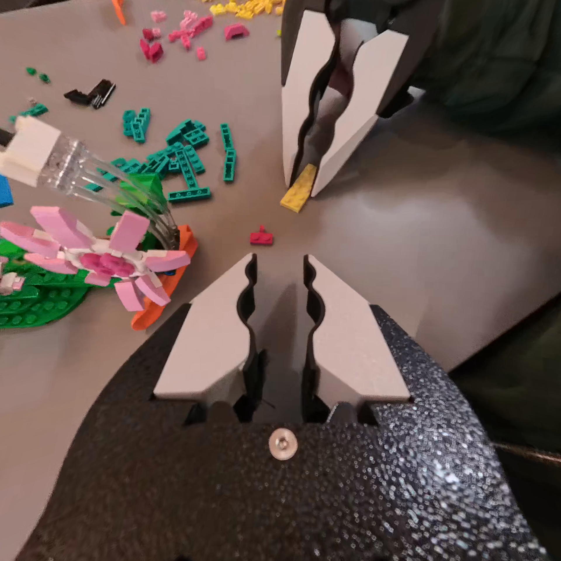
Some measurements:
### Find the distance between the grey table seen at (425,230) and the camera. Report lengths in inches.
The grey table seen at (425,230) sits 7.0 inches from the camera.

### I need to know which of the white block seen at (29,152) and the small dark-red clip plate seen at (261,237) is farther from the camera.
Of the pair the white block seen at (29,152) and the small dark-red clip plate seen at (261,237), the one farther out is the small dark-red clip plate.

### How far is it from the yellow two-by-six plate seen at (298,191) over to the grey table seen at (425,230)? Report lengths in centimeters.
Going straight from the yellow two-by-six plate seen at (298,191) to the grey table seen at (425,230) covers 10.1 centimeters.

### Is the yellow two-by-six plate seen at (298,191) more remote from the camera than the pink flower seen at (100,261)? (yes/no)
Yes.

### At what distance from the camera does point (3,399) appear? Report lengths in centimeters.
Point (3,399) lies at roughly 12.9 centimeters from the camera.

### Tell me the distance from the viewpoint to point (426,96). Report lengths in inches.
In this image, the depth of point (426,96) is roughly 9.5 inches.

